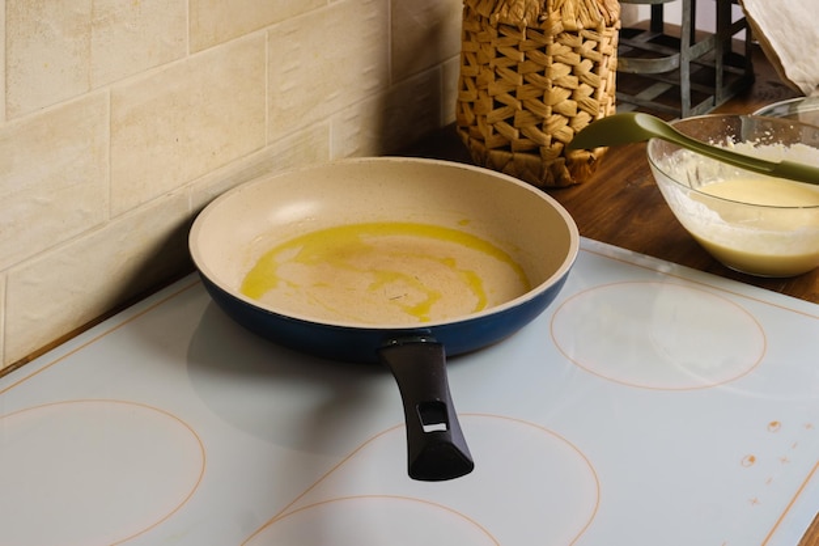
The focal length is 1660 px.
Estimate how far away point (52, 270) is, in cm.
106.9
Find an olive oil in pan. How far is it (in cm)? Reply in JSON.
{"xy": [385, 275], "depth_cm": 115.1}
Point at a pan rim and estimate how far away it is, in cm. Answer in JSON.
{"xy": [385, 326], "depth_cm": 101.8}
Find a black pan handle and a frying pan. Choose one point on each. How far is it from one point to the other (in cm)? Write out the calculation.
Black pan handle: at (428, 410), depth ≈ 96.5 cm
Frying pan: at (399, 280), depth ≈ 114.5 cm
Difference in the image plane ≈ 7.6 cm
Depth difference = 114.5 − 96.5 = 18.0 cm
Straight-line distance = √(difference in the image plane² + depth difference²) = √(7.6² + 18.0²) = 19.5 cm
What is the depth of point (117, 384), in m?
1.049
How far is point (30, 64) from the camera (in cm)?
101.4
